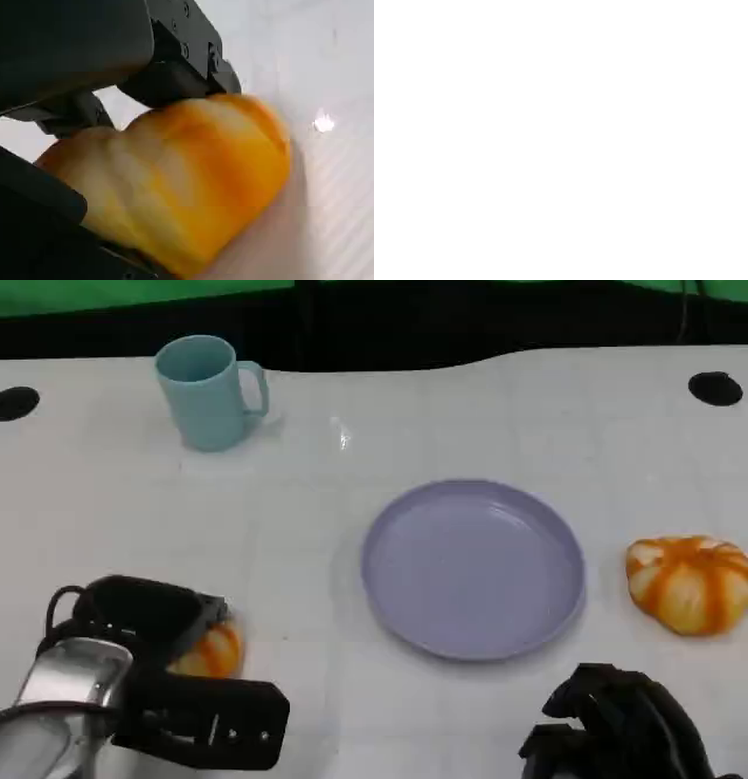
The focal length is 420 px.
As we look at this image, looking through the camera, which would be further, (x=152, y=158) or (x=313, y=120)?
(x=313, y=120)

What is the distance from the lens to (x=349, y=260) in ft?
0.399

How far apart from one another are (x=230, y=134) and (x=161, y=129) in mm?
21

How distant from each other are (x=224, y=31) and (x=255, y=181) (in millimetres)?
146

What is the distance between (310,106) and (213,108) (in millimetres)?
61

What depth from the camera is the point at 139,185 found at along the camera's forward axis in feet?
0.367

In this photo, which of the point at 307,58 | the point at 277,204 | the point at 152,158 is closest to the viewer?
the point at 152,158

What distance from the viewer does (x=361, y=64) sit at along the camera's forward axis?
176 millimetres

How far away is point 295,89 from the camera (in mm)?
186

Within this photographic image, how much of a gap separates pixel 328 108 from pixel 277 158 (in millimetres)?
45

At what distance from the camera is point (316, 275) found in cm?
12.3

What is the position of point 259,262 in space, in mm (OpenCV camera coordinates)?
(24, 41, 136)

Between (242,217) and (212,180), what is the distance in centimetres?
1.7

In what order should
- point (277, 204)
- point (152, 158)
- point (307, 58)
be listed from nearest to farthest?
point (152, 158), point (277, 204), point (307, 58)

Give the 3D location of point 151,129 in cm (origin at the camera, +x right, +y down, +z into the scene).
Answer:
(-1.1, -0.3, 12.5)

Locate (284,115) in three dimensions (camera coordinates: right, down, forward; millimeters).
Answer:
(40, -10, 178)

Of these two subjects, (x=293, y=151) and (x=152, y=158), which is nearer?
(x=152, y=158)

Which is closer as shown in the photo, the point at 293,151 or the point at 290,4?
the point at 293,151

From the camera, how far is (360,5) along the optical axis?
20.2 centimetres

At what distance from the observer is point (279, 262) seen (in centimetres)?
13.2

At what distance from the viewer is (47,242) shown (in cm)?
8.6

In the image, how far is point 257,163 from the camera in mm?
130

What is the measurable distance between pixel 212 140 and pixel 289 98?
0.072m
